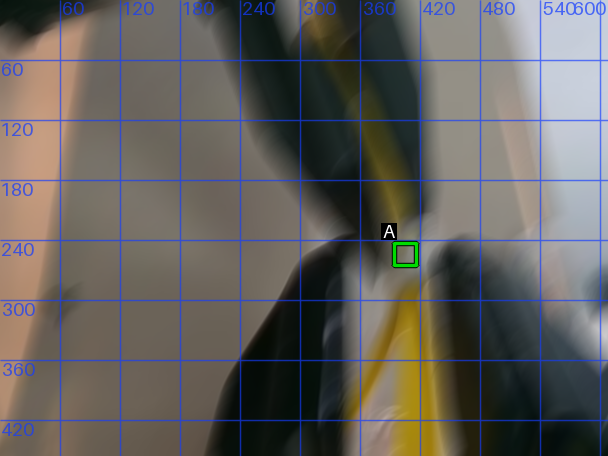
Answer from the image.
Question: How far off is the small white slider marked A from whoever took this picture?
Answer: 9.7 centimeters.

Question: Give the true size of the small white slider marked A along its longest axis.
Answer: 1.2 centimeters.

